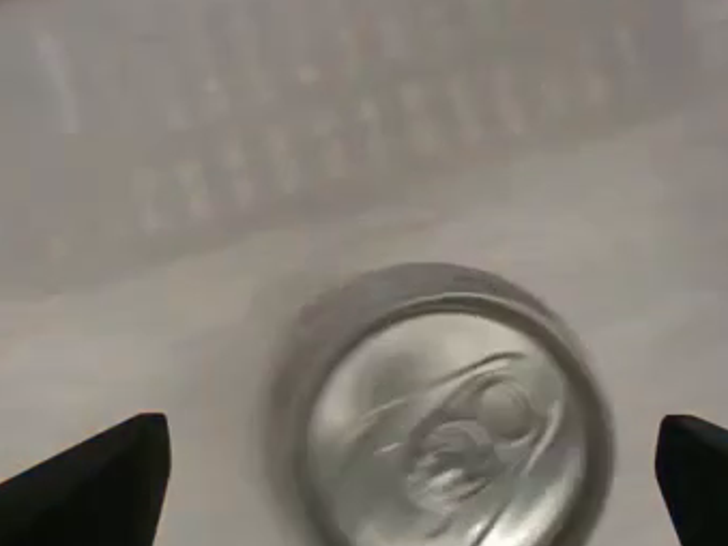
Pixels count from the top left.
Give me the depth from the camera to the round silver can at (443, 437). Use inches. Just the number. 9.1
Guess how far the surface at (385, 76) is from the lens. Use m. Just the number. 0.235
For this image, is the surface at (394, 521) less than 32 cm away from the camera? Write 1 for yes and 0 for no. 1
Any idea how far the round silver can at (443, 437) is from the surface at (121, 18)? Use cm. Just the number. 17.2
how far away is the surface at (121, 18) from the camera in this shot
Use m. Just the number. 0.226
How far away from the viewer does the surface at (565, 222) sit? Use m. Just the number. 0.239
